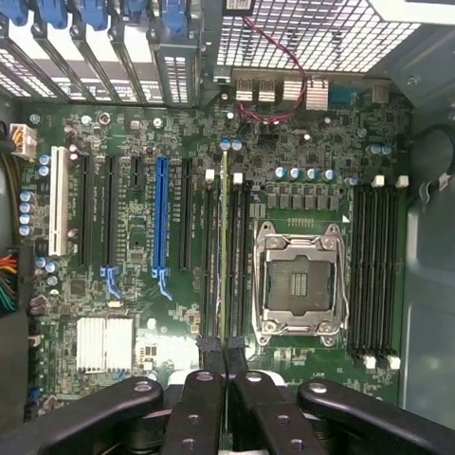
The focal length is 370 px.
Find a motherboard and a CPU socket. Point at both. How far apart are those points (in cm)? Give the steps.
Motherboard: at (182, 227), depth ≈ 31.0 cm
CPU socket: at (300, 299), depth ≈ 31.4 cm
Offset in the image plane ≈ 11.6 cm
Depth offset = 31.4 - 31.0 = 0.4 cm
Distance = √(offset in the image plane² + depth offset²) = √(11.6² + 0.4²) = 11.6 cm
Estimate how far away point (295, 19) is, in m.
0.20
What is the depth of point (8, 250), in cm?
28.4
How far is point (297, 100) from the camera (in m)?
0.29
